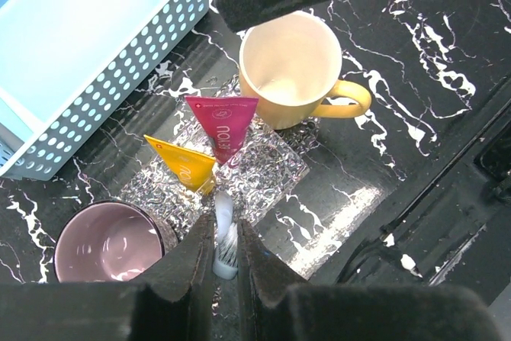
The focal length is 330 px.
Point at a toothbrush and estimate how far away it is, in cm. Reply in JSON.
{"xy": [8, 137], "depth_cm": 35.8}
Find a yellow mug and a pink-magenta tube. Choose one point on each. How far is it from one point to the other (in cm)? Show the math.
Yellow mug: pixel (291, 51), depth ≈ 29.6 cm
Pink-magenta tube: pixel (223, 114), depth ≈ 22.7 cm
Gap in the image plane ≈ 9.4 cm
Depth gap = 29.6 - 22.7 = 6.9 cm
Straight-line distance = √(gap in the image plane² + depth gap²) = √(9.4² + 6.9²) = 11.7 cm
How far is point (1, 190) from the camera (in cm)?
35.7
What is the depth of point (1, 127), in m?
0.361
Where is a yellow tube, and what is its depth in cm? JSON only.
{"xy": [188, 163], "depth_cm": 22.9}
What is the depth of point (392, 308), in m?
0.032
